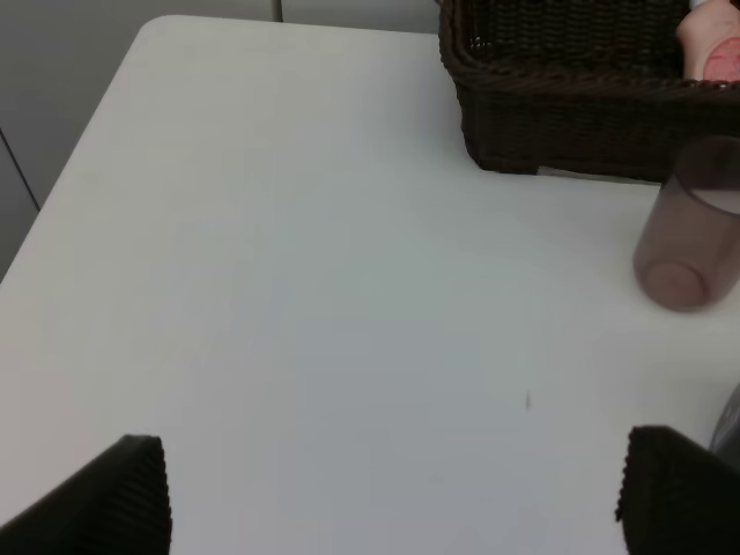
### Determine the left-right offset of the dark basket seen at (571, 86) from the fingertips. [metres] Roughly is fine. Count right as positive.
+0.12

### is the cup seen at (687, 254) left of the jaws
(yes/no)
no

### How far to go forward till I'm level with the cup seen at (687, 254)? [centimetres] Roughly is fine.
29

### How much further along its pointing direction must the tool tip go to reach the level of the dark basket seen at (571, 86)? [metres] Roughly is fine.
0.36

